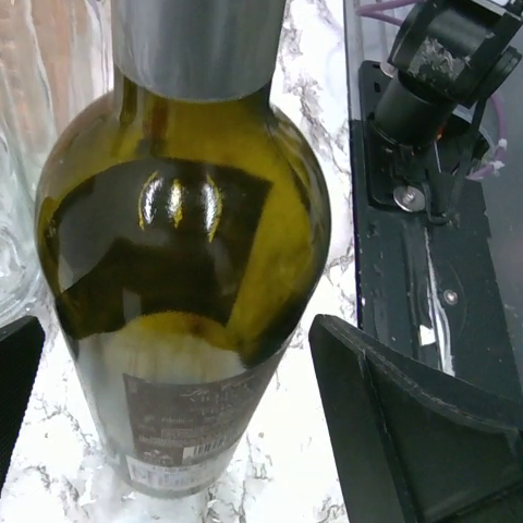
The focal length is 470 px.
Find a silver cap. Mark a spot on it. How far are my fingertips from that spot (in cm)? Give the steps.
Where the fingertips would meet: pixel (175, 327), depth: about 14.9 cm
Silver cap: pixel (195, 46), depth: about 7.1 cm
Ahead = object depth - fingertip depth = 7.1 - 14.9 = -7.8 cm
Right of the fingertips: about 0.7 cm
Down from the fingertips: about -5.2 cm
Distance = sqrt(ahead^2 + right^2 + down^2) = sqrt((-7.8)^2 + 0.7^2 + (-5.2)^2) = 9.4 cm
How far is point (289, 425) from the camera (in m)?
0.322
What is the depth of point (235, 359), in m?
0.112
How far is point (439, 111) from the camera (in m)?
0.419
